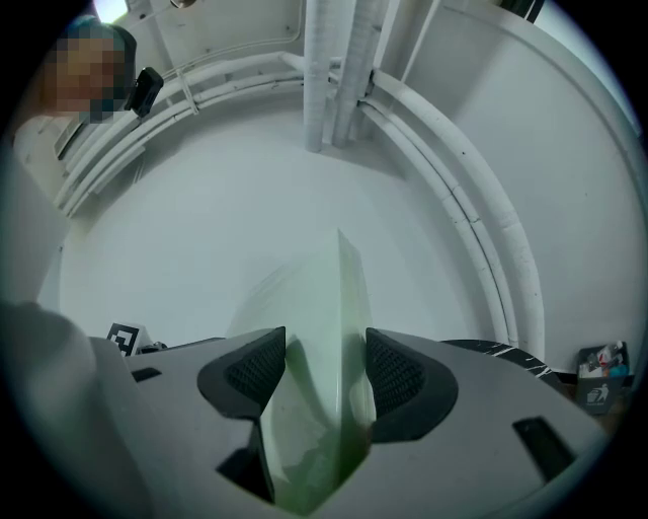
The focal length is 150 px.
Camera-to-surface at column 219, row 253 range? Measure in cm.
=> around 66.9 centimetres
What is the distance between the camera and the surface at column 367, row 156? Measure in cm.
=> around 92.5 centimetres
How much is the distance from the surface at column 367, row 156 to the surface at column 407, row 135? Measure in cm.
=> around 41.2 centimetres
